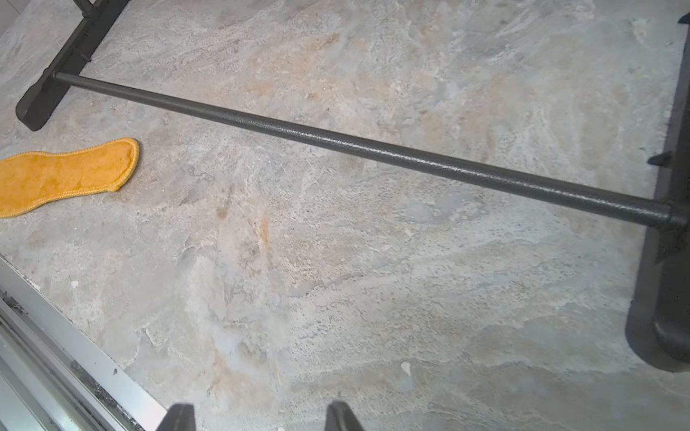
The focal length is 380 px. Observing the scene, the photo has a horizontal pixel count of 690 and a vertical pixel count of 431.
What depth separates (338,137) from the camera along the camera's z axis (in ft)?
0.987

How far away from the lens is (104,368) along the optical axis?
0.260 metres

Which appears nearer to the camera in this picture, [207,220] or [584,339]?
[584,339]

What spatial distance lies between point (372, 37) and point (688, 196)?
0.230 meters

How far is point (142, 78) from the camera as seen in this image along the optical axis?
0.385 meters

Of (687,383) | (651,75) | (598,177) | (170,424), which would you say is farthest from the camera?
(651,75)

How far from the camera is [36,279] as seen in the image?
299 millimetres

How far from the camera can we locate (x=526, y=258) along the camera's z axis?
26.2cm

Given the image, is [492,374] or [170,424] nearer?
[170,424]

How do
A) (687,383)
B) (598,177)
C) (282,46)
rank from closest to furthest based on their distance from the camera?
(687,383) < (598,177) < (282,46)

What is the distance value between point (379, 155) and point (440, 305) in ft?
0.347

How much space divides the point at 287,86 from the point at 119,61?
0.783 ft

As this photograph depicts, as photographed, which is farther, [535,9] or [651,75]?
[535,9]

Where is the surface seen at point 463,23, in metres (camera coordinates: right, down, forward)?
(0.092, -0.148, 0.337)

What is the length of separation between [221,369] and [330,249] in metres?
0.109

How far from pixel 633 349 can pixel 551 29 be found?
0.694 ft

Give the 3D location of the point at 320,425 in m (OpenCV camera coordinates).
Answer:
(-0.017, 0.119, 0.235)

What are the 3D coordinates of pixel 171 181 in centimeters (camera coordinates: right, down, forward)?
(-16.1, -2.9, 32.0)

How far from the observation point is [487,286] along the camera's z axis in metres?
0.258

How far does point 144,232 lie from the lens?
0.302 m

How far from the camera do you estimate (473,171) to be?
27.4cm

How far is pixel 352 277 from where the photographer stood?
26.7 cm

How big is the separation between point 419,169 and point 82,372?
0.297 metres
